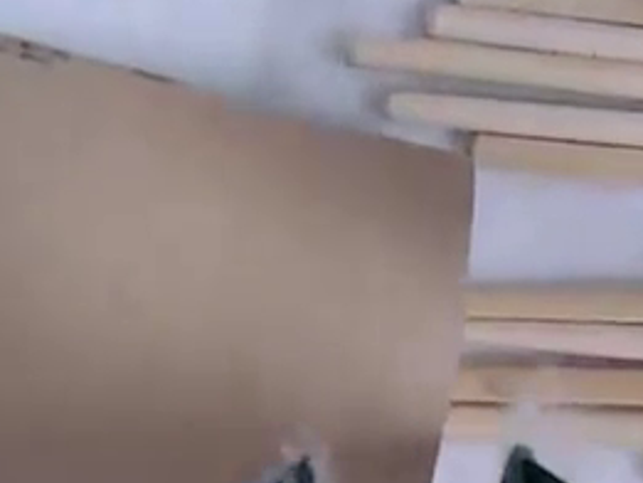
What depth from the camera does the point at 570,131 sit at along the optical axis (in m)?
0.18

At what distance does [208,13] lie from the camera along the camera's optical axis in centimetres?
18.7

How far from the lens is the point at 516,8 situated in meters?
0.18

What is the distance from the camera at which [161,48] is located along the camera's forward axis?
0.19m

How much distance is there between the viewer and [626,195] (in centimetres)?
17.7

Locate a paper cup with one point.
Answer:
(38, 331)

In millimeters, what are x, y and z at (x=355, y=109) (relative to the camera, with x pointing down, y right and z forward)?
(-21, 6, 183)

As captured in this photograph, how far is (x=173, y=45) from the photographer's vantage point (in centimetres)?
18.8

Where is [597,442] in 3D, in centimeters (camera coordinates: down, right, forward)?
(3.2, 4.4, 17.4)

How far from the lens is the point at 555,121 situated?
0.18m

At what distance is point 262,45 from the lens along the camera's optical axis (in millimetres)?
185
